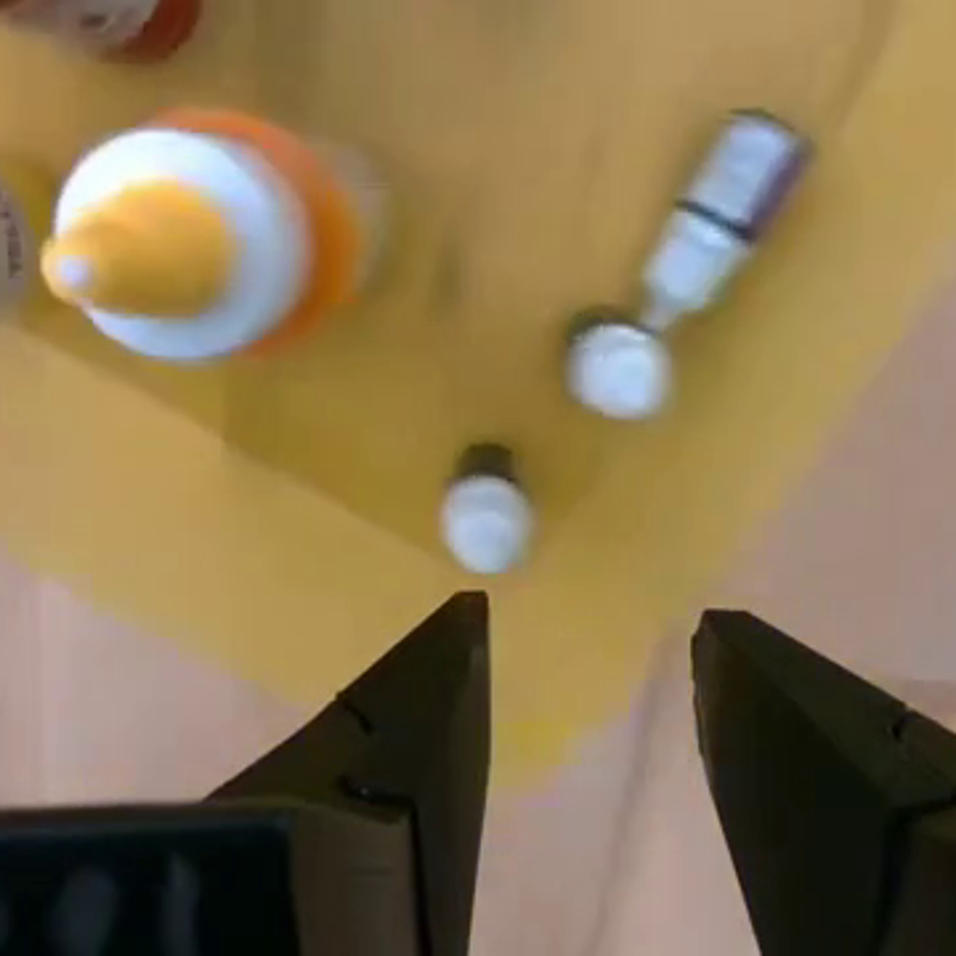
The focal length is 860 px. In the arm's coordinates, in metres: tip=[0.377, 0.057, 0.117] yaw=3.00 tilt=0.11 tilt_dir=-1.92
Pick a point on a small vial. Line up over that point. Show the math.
Small vial: pixel (484, 505)
Where the gripper would land: (558, 460)
Error right in the image ≈ -0.018 m
Error up in the image ≈ -0.001 m
Image right, in the arm's axes = (cos(yaw), sin(yaw)) = (cos(3.00), sin(3.00)) = (-0.990, 0.141)
Image up, in the arm's axes = (-sin(yaw), cos(yaw)) = (-0.141, -0.990)
Move = error right × image right + error up × image up = -0.018 × (-0.990, 0.141) + (-0.001) × (-0.141, -0.990) = (0.018, -0.002) m
Goal = tip + move = (0.377, 0.057) + (0.018, -0.002) = (0.395, 0.055) m
Length of the move = √(0.018² + (-0.002)²) = 0.018 m
Lined up already (within 0.02 m)? 0.018 < 0.02, so yes
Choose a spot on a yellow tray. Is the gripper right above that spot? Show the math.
Yellow tray: pixel (160, 479)
Where the gripper would land: (558, 460)
Error right in the image ≈ -0.098 m
Error up in the image ≈ -0.004 m
Image right, in the arm's axes = (cos(yaw), sin(yaw)) = (cos(3.00), sin(3.00)) = (-0.990, 0.141)
Image up, in the arm's axes = (-sin(yaw), cos(yaw)) = (-0.141, -0.990)
Move = error right × image right + error up × image up = -0.098 × (-0.990, 0.141) + (-0.004) × (-0.141, -0.990) = (0.098, -0.010) m
Goal = tip + move = (0.377, 0.057) + (0.098, -0.010) = (0.475, 0.047) m
Length of the move = √(0.098² + (-0.010)²) = 0.099 m
Lined up (within 0.02 m)? 0.099 ≥ 0.02, so no
